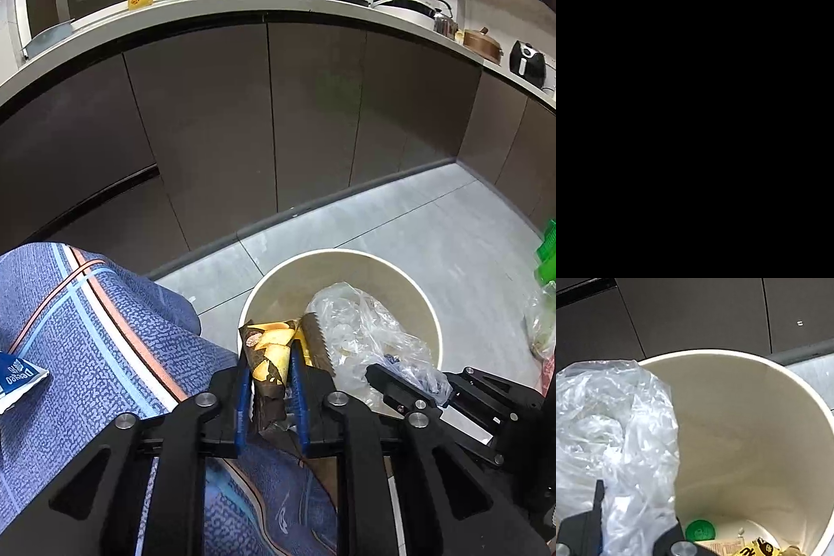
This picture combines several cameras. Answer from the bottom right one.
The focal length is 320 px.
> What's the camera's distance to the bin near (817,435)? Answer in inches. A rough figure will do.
around 7 in
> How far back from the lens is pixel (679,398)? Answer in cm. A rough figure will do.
around 27 cm
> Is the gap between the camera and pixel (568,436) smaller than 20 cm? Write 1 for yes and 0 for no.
1
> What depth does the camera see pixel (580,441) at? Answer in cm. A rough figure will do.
around 12 cm
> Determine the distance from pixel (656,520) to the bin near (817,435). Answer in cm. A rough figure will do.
around 13 cm
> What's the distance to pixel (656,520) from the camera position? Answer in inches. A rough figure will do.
around 4 in
